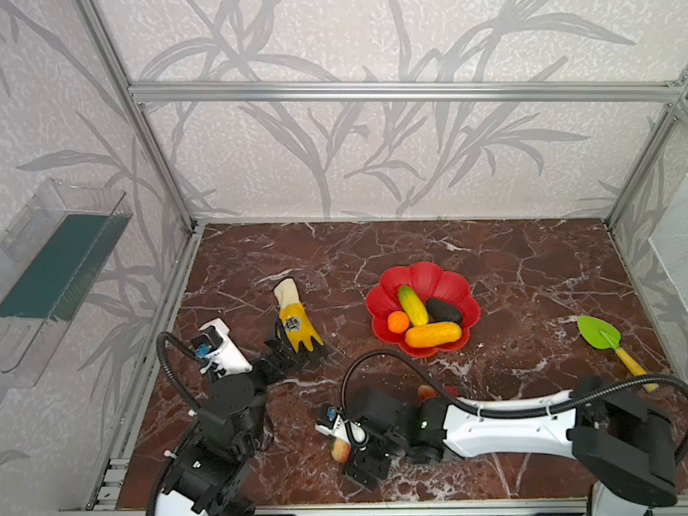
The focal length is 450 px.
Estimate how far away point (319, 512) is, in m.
0.80
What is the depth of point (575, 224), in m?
1.25
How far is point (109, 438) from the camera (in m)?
0.91
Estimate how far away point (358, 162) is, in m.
1.14
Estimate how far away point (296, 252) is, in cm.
117.3
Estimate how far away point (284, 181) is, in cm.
118.3
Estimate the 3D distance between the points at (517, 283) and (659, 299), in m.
0.35
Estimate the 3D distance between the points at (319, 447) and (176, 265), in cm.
65.1
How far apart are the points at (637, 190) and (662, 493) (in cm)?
90.6
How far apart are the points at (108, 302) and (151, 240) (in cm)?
22.0
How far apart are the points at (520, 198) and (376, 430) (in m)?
0.82
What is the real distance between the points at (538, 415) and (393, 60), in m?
0.75
